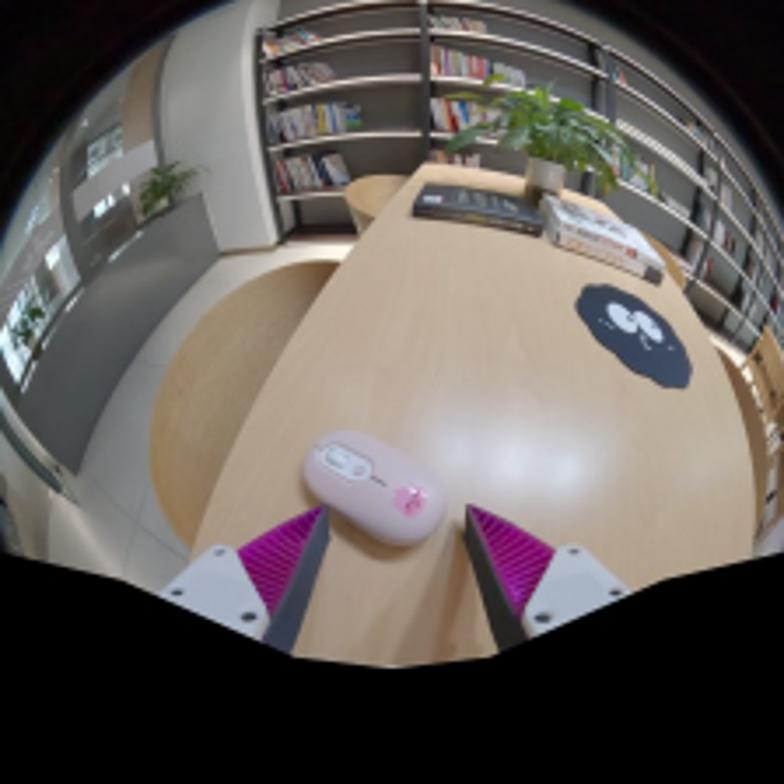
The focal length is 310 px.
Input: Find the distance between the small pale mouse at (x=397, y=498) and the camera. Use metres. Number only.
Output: 0.177
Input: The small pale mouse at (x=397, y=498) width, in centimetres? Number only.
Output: 5.3
